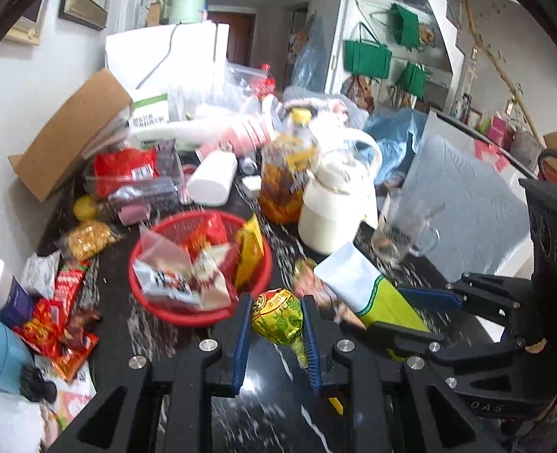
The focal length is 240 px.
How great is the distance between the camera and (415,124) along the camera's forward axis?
4.793 ft

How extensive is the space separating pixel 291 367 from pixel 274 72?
10.962ft

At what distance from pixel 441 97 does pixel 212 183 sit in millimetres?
4221

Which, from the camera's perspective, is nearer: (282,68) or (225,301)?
(225,301)

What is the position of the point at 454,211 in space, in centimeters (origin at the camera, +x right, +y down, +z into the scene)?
(51.6, -5.3, 54.6)

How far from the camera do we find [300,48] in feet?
5.971

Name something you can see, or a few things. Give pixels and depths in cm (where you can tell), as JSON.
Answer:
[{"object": "brown cardboard box", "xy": [69, 134]}, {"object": "red basket", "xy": [199, 316], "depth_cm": 20.6}, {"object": "black table", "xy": [150, 336], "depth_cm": 23.1}, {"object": "white jug", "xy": [333, 211], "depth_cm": 32.1}, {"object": "glass mug", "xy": [406, 230]}, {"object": "round candy", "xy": [277, 316], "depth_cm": 10.3}]

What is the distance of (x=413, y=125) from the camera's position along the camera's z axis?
1.430m

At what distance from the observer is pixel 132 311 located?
0.250 m

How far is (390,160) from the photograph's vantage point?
1520 millimetres

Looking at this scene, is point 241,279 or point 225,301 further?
point 241,279

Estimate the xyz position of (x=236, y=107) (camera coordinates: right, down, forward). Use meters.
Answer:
(-0.111, -0.326, 0.574)

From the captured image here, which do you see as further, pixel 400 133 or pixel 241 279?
pixel 400 133

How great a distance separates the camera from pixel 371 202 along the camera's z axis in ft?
1.573

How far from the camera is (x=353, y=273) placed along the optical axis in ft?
0.510

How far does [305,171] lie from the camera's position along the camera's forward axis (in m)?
0.368

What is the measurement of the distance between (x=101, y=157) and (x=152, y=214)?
0.552 ft

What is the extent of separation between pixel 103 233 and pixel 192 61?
790 millimetres
